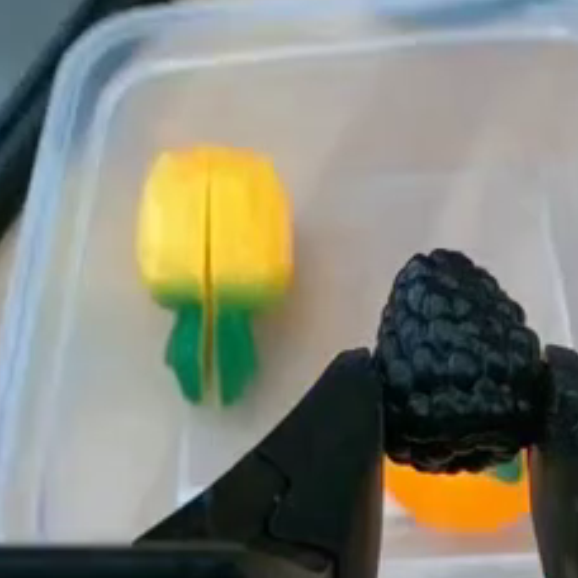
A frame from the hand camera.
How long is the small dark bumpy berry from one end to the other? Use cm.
2.8
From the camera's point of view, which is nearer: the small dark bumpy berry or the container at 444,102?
small dark bumpy berry
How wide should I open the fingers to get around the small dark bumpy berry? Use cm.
2.0
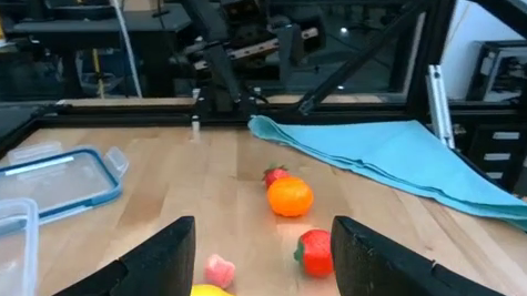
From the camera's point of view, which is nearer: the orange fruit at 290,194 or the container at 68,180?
orange fruit
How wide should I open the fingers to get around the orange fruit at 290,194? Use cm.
5.3
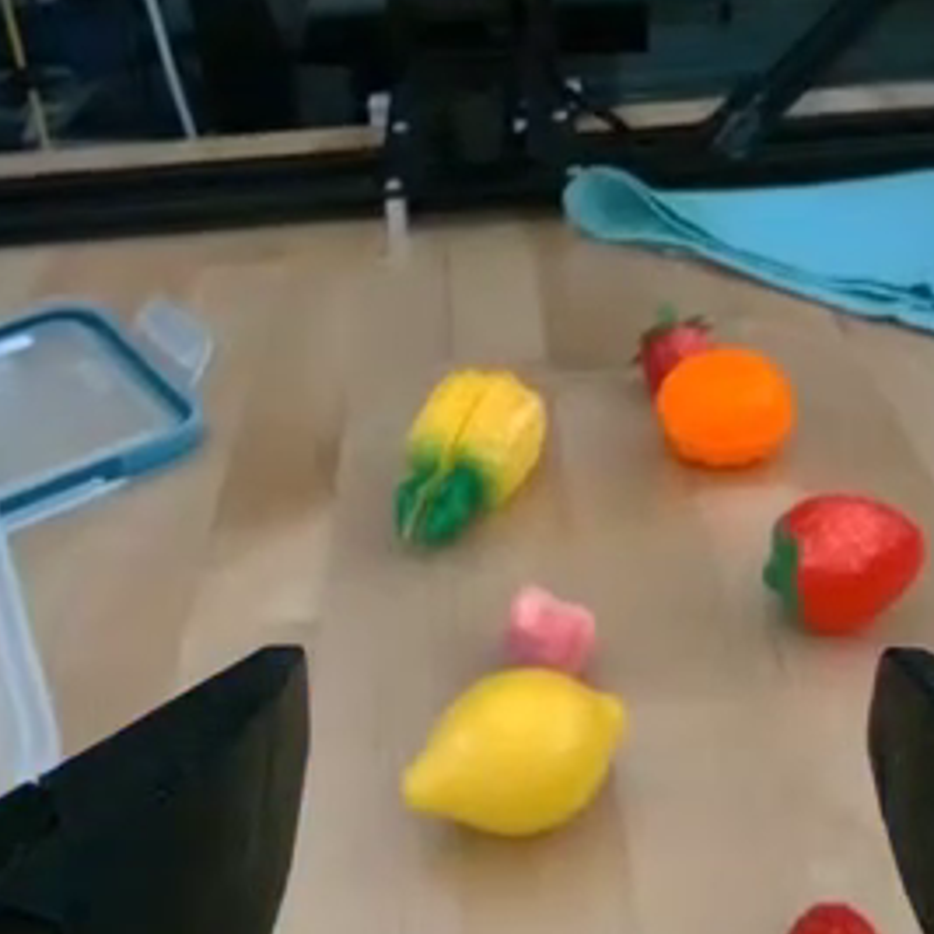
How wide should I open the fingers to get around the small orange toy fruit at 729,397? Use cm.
5.3
